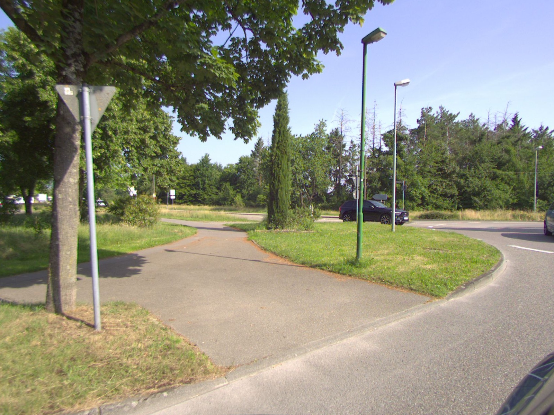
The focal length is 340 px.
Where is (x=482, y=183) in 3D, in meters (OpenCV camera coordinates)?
(26.38, -2.94, 45.43)

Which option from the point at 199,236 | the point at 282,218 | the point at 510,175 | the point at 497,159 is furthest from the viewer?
the point at 497,159

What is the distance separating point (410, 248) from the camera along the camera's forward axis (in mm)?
9333

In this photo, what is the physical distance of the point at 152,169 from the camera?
1682 centimetres

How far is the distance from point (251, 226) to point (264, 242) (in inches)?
268

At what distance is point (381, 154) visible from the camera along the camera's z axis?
51.5 metres

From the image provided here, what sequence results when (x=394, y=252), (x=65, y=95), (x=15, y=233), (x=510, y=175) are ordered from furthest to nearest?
(x=510, y=175) > (x=15, y=233) > (x=394, y=252) > (x=65, y=95)

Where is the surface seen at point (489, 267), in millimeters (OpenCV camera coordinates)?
(4296, 1178, 7163)

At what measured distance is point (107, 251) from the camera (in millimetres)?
9513

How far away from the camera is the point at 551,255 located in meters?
9.69

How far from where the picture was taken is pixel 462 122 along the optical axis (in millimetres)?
65111

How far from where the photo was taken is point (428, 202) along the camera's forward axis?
48472 mm

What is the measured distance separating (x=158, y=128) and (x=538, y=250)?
50.8 ft

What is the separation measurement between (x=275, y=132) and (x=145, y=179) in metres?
6.65

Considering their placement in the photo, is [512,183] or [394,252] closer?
[394,252]

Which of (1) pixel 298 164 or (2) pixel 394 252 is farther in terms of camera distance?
(1) pixel 298 164

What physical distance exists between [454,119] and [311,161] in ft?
98.9

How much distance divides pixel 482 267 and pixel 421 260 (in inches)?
45.5

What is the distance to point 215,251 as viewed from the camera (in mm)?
10399

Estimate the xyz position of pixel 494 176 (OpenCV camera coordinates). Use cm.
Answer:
(3051, -424, 4968)

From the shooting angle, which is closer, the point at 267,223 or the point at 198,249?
the point at 198,249

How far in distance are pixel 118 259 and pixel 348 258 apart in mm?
5856

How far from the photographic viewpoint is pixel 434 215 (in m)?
31.3
